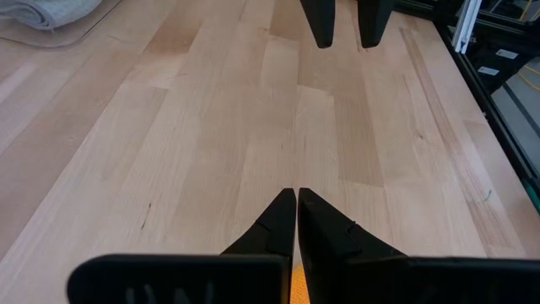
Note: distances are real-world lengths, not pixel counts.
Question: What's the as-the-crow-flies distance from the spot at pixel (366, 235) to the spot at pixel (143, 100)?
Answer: roughly 27.4 centimetres

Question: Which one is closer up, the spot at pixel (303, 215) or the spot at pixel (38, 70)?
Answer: the spot at pixel (303, 215)

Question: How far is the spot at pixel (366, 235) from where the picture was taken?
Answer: roughly 6.6 centimetres

